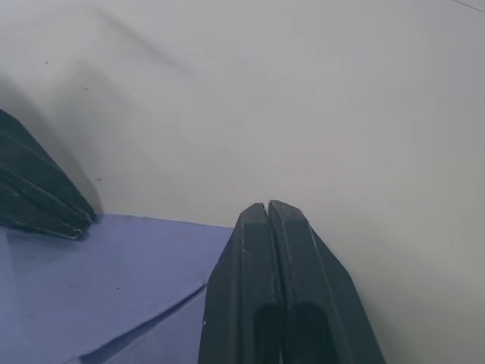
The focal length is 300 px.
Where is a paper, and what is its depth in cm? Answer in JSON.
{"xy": [91, 281], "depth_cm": 9.2}
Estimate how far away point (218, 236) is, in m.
0.097
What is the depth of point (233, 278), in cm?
6.3
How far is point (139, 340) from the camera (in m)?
0.081
